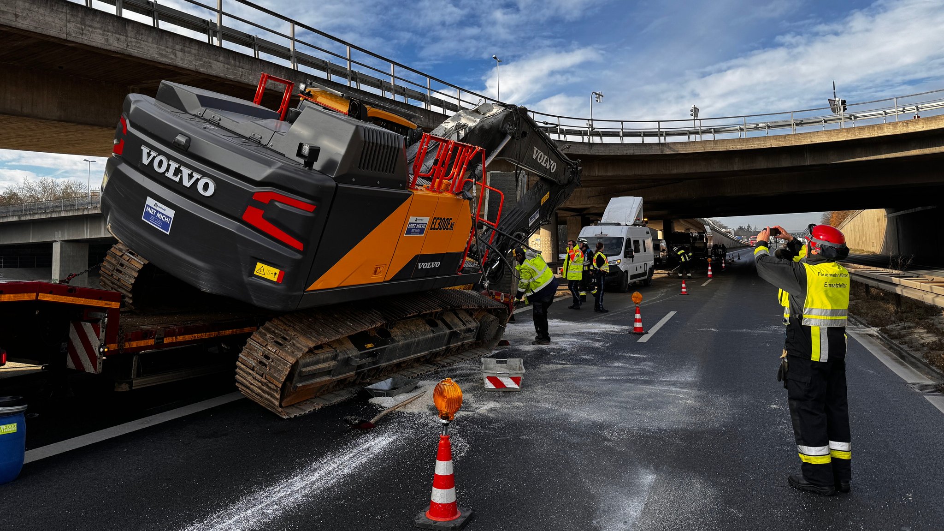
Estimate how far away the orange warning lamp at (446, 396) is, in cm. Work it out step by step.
Opposite edges: (447, 377), (447, 420)
Actual span ≈ 26.0 cm
Span in pixels = 420 - 377 = 43 px
Focal length ≈ 580 px
Depth = focal length × actual span / span in pixels = 580 × 26.0 / 43 = 350.7 cm
